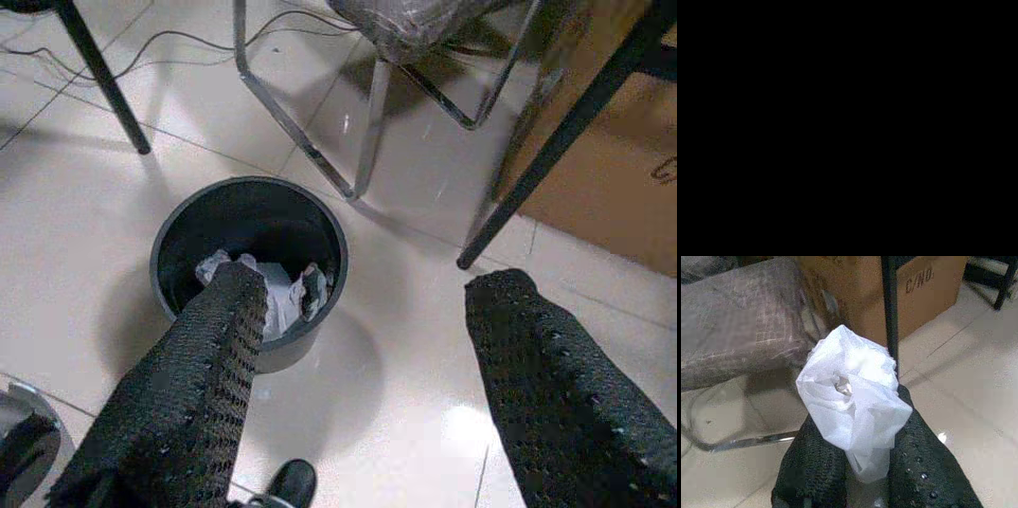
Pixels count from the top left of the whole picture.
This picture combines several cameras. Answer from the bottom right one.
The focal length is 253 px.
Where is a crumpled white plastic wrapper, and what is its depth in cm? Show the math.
Position in the image: (850, 397)
Edges: (821, 433), (896, 375)
Size in pixels = √((896 - 821)² + (433 - 375)²) = 95 px
Actual size ≈ 2.6 cm
Depth = focal length × actual size / size in pixels = 253 × 2.6 / 95 = 6.9 cm
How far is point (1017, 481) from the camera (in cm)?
63.3
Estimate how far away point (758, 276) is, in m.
0.641
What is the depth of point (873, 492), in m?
0.070
